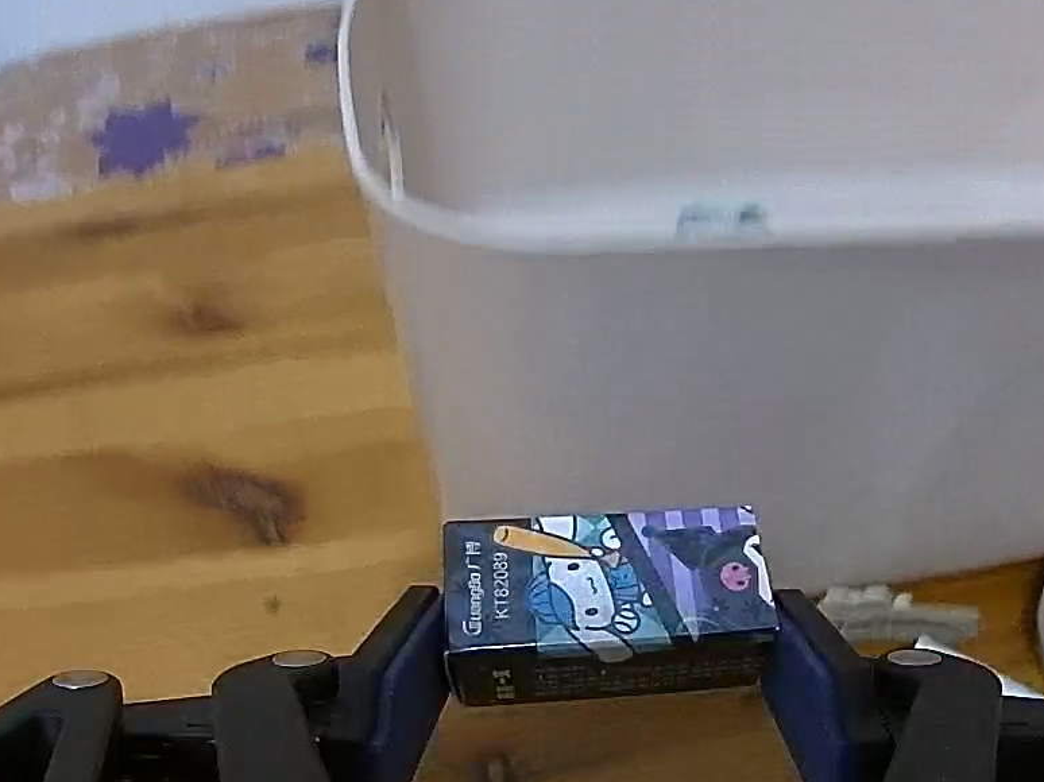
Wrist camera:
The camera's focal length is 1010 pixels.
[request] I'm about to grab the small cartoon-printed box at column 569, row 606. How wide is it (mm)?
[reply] 27 mm
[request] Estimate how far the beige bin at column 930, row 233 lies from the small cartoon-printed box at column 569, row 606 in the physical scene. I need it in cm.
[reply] 8.1 cm
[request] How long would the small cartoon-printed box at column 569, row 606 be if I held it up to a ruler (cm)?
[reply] 4.6 cm
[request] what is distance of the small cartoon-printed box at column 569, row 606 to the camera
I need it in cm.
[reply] 14.0 cm
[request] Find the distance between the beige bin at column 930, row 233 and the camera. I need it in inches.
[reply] 6.1 in
